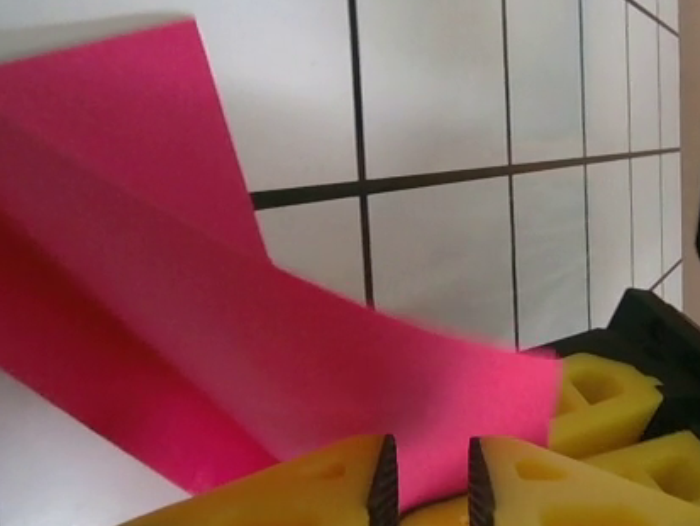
The lateral shift required before the jaws line up with the creased magenta-pink paper sheet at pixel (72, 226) is 2.2 inches to the left.
Measured along the approach axis, the fingertips are short of the creased magenta-pink paper sheet by 0.9 inches.
